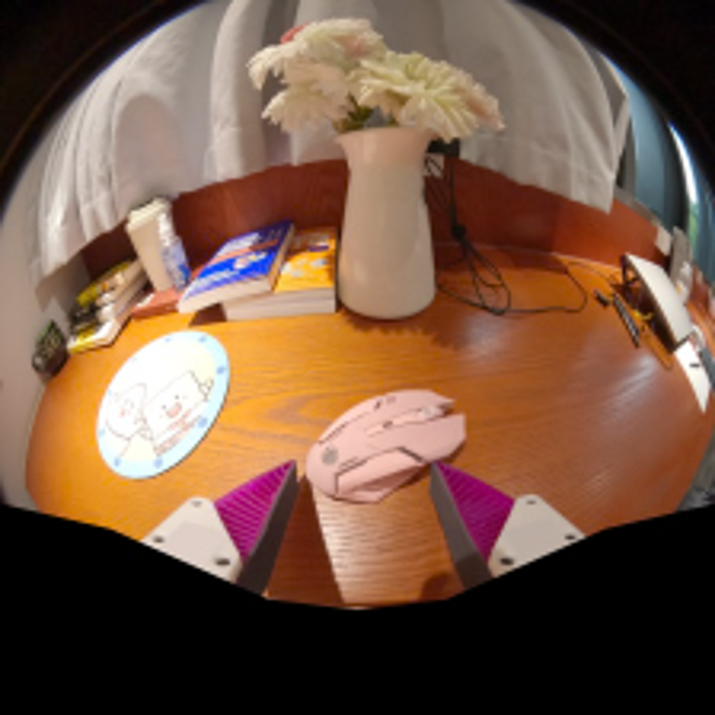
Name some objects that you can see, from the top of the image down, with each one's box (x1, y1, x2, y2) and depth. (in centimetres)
white vase: [335, 128, 434, 319], 27.8 cm
blue book: [179, 220, 294, 313], 34.2 cm
yellow book: [223, 227, 338, 319], 34.4 cm
round cartoon mouse pad: [96, 332, 230, 479], 25.5 cm
pink computer mouse: [306, 389, 466, 501], 17.7 cm

